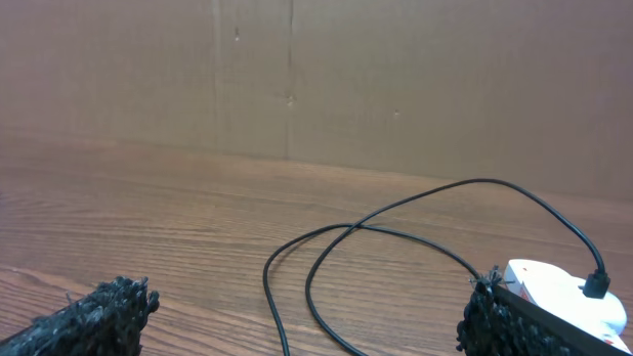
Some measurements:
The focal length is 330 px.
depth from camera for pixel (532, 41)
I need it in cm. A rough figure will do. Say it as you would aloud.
fifty-one centimetres
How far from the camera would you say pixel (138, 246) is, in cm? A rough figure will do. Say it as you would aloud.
forty centimetres
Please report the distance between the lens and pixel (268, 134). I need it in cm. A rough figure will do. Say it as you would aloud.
sixty-four centimetres
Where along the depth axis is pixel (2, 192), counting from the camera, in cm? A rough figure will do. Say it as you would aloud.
forty-nine centimetres
